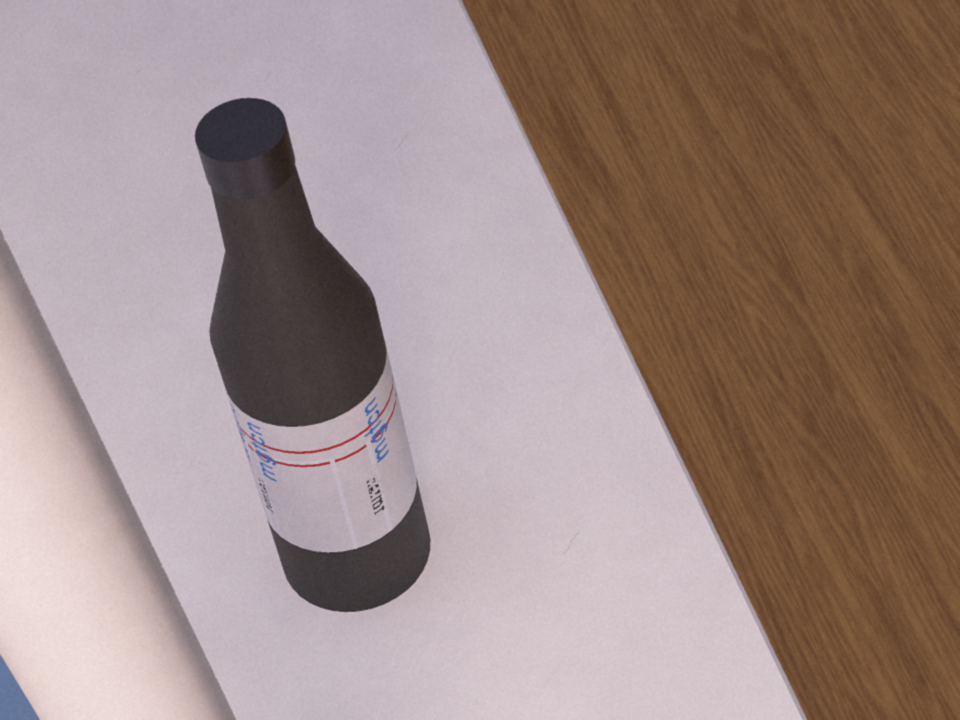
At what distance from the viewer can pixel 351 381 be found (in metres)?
0.81

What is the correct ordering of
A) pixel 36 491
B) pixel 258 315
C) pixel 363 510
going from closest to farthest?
pixel 36 491 < pixel 258 315 < pixel 363 510

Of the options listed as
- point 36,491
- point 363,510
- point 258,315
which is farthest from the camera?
point 363,510

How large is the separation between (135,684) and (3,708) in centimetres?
32.4

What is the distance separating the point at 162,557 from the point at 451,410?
133mm

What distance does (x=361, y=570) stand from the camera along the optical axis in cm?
88.4

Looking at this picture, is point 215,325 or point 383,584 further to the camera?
point 383,584

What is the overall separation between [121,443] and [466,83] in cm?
25.0

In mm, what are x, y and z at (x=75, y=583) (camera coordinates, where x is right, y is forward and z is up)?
(-90, 517, -50)

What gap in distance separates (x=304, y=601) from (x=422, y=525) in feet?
0.18

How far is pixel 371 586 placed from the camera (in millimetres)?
893

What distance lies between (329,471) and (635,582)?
0.448 feet

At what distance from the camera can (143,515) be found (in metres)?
0.95

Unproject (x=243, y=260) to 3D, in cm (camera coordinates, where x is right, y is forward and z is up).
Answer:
(-7.9, 77.6, 3.3)

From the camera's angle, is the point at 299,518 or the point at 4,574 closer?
the point at 4,574

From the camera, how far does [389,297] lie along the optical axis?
3.314 ft

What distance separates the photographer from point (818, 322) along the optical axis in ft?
7.11

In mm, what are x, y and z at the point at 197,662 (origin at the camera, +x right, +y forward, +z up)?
(-70, 575, -75)

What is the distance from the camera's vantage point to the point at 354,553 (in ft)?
2.87

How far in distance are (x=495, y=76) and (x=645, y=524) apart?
276mm

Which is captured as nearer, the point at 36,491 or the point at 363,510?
the point at 36,491

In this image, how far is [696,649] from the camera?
0.87 meters

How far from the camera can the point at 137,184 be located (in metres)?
1.08
